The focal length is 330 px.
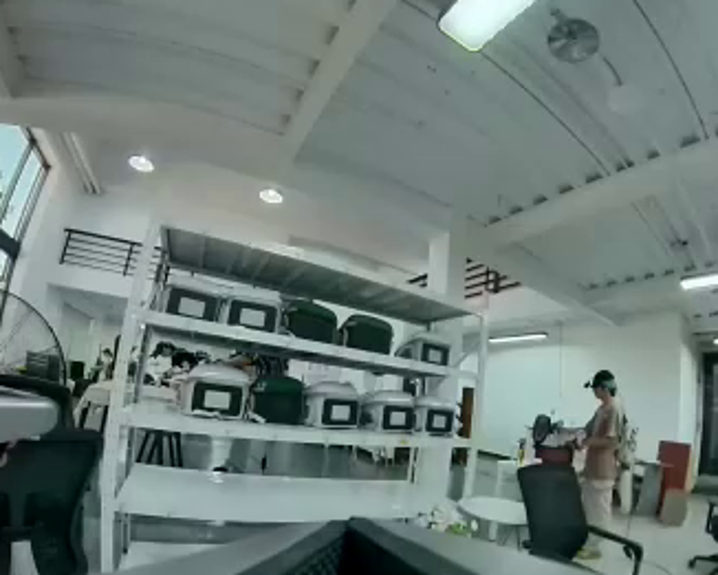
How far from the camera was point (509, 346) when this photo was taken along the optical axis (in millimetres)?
5677

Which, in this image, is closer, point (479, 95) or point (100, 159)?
point (479, 95)

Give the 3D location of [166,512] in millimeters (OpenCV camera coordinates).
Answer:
(-774, 859, 1001)

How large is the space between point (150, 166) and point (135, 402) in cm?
557.6

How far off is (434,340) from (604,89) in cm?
174.3

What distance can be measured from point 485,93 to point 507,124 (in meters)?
0.28

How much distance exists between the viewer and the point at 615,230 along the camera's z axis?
8.515 feet

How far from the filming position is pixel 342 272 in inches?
65.51

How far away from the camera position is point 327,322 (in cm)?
172.6

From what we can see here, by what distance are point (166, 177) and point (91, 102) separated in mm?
4705

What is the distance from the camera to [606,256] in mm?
3048

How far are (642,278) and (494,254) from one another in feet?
6.66

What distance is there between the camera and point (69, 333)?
5.99m

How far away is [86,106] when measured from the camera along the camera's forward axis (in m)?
1.71

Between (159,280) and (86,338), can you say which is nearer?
(159,280)

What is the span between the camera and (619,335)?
4.18m

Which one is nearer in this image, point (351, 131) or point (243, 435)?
point (243, 435)

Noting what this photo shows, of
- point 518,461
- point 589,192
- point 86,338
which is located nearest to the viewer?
point 589,192

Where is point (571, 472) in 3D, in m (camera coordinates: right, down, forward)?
(1.159, 0.936, 1.422)

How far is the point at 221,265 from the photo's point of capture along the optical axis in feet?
5.96

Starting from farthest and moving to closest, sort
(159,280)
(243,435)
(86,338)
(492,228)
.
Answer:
(86,338) > (492,228) > (159,280) > (243,435)

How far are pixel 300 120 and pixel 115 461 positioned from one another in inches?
76.56

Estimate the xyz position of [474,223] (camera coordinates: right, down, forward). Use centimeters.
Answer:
(103.7, -59.6, 297.2)
